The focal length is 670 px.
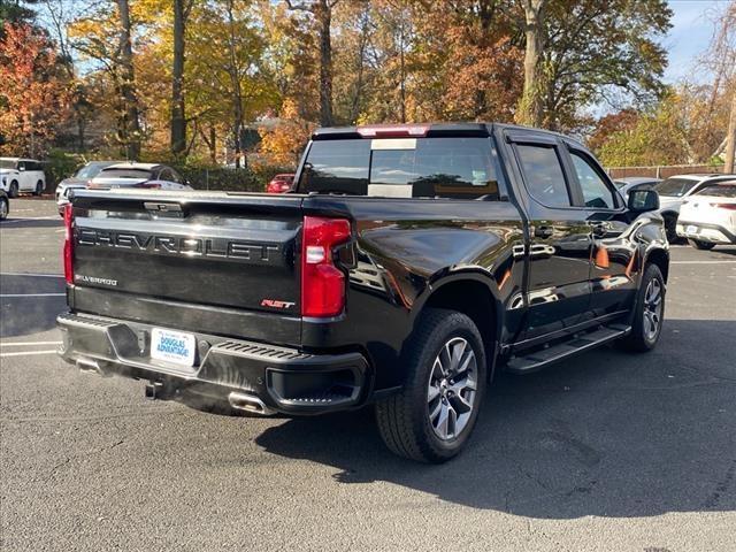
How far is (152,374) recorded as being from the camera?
3512mm

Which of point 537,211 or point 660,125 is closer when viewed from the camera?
point 537,211

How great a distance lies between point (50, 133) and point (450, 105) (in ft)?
62.6

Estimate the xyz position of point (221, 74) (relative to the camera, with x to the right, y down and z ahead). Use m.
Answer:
(-7.61, -10.48, 34.91)

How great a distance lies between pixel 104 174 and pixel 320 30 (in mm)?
17664

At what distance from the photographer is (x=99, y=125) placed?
4109cm

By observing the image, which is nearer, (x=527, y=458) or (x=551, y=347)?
(x=527, y=458)

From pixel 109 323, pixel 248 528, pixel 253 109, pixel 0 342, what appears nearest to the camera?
pixel 248 528

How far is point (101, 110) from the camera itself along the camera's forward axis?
33.5 m

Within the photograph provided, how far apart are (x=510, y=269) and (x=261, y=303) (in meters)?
1.73

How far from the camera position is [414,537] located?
3068 millimetres

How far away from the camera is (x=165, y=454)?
12.7 ft

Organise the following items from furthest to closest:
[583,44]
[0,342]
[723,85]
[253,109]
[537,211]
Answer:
[253,109], [583,44], [723,85], [0,342], [537,211]

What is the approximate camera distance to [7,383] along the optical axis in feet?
16.6

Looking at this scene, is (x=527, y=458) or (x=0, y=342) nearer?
(x=527, y=458)

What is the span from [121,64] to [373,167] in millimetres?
30448

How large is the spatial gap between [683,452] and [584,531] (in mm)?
1270

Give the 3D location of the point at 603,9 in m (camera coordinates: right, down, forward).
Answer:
(10.40, -11.77, 29.72)

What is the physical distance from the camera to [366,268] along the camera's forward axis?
3238 mm

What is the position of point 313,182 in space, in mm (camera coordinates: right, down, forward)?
(-423, -726, 5203)

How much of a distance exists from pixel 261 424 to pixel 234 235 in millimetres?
1627

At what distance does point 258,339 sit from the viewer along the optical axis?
3.27 m

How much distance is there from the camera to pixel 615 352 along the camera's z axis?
6.34m
